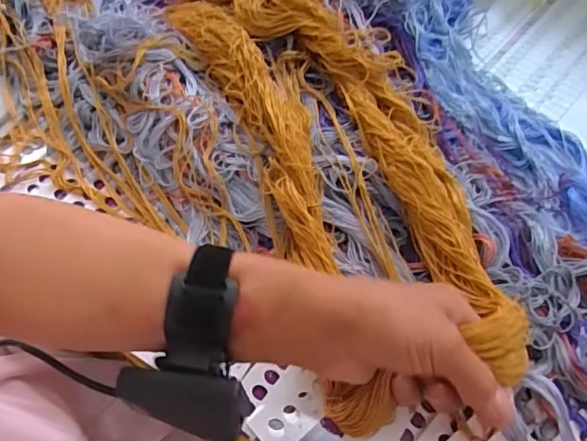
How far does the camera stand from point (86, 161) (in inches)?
17.67

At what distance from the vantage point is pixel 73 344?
28.6 centimetres

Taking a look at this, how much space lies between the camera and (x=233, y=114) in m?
0.438

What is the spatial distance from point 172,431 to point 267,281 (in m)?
0.210

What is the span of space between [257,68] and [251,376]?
9.83 inches

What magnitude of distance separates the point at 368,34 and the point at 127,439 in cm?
41.1

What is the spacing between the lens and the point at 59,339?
283mm

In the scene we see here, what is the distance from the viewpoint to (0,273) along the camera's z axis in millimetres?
258

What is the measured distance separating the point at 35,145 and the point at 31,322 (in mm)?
255

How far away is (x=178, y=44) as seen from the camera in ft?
1.549

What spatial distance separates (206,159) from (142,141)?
0.061 metres

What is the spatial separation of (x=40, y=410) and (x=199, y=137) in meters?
0.248

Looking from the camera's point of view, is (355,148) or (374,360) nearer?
(374,360)

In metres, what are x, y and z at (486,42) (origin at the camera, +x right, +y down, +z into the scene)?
(0.183, -0.168, 0.517)

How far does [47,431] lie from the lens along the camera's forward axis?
0.347m

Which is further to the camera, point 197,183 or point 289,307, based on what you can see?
point 197,183

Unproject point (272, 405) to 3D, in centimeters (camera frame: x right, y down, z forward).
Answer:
(-1.4, 12.3, 33.3)

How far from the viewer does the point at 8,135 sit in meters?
0.474

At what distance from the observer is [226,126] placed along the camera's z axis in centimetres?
43.5

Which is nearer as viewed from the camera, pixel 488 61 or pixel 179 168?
pixel 179 168

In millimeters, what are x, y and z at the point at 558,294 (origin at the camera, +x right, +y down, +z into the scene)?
(181, 51, 359)

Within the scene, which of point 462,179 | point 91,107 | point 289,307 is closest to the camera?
point 289,307

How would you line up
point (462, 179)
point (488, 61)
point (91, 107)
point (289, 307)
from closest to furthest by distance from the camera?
point (289, 307) < point (462, 179) < point (91, 107) < point (488, 61)
